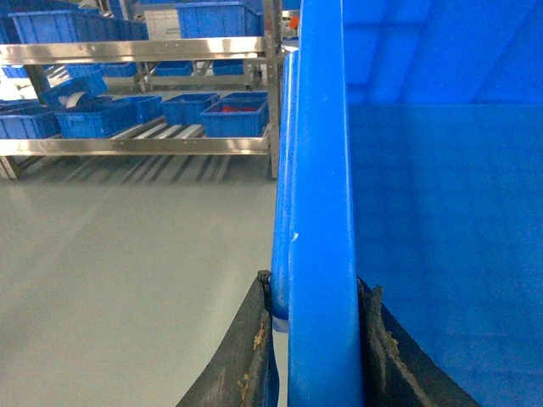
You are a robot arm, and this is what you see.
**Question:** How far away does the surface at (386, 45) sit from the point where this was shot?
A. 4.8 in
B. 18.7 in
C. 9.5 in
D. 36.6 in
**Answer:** C

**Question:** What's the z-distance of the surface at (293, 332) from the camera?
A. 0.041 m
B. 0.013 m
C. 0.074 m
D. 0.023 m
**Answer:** C

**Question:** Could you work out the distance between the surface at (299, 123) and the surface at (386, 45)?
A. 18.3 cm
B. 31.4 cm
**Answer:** A

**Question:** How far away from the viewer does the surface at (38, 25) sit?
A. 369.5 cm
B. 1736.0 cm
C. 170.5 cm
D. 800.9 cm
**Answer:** C

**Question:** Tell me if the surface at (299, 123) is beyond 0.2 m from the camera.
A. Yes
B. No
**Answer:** B

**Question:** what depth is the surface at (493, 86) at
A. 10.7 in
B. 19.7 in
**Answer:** A

